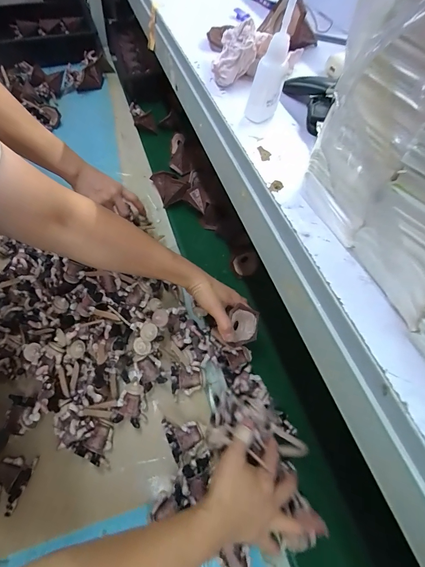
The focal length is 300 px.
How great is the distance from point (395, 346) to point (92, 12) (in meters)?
1.350

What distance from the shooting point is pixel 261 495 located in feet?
1.272

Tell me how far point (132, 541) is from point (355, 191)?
368 millimetres

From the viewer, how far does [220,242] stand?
0.656 m

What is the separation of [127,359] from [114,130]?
2.186 feet

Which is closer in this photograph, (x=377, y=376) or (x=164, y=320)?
(x=377, y=376)

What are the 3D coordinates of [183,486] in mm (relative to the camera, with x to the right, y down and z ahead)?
(-43, 267, 428)

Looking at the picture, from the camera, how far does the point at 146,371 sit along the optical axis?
47.4cm

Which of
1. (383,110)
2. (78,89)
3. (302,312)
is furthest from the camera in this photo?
(78,89)

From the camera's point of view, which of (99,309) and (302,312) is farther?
(99,309)

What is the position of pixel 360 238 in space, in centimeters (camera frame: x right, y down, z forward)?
(9.3, -3.1, 20.4)

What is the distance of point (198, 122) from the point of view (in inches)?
12.64

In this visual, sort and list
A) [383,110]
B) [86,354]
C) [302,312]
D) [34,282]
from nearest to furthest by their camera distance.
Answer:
[383,110] < [302,312] < [34,282] < [86,354]

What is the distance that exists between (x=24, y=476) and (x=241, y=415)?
30.7 cm

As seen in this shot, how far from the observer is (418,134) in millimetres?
149

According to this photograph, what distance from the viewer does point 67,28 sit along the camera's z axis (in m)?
0.951

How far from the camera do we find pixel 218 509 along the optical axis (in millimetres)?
354

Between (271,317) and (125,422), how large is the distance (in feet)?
1.042

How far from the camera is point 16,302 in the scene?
0.483 metres

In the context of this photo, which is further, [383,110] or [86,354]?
[86,354]

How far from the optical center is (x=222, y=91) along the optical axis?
0.958 feet

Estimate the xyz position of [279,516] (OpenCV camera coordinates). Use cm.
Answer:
(7.5, 27.6, 40.6)

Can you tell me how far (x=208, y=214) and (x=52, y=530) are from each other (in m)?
0.574
